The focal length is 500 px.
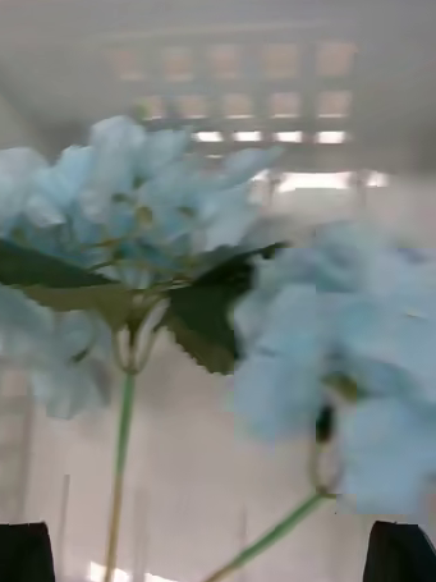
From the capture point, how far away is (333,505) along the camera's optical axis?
0.27 metres

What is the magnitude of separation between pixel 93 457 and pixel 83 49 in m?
0.22

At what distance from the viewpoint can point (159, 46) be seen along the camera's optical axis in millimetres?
228

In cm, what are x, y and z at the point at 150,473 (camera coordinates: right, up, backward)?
(-3.9, -10.4, -28.5)

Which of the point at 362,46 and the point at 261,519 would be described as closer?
the point at 362,46

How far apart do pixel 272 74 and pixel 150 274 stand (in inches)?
4.47

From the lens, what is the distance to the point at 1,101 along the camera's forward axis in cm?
26.4

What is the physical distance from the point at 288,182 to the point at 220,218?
0.243ft

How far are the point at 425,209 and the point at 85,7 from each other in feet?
0.64

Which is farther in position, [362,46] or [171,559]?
[171,559]

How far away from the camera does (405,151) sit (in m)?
0.28

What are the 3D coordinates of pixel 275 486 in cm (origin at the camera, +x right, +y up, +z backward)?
(3.1, -10.6, -27.2)

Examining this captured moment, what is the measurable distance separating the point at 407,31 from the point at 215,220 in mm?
112

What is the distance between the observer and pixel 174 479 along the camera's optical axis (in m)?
0.28

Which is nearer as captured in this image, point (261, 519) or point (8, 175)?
point (8, 175)

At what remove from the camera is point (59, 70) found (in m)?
0.25

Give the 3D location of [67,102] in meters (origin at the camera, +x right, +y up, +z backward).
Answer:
(-0.085, 0.106, -0.280)

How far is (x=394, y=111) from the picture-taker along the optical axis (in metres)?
0.26

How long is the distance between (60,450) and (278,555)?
13.7 cm

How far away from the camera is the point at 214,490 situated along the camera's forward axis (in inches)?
10.94

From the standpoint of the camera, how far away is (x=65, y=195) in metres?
0.23
